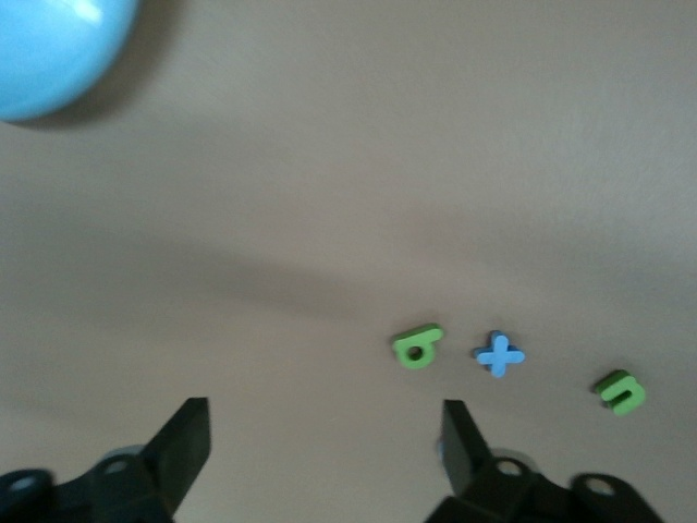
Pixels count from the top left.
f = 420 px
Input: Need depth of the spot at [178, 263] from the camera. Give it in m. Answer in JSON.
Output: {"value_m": 0.282}
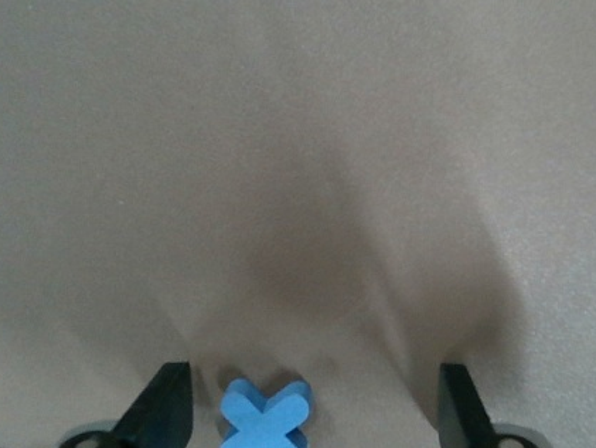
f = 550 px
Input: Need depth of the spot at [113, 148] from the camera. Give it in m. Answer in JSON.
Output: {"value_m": 0.150}
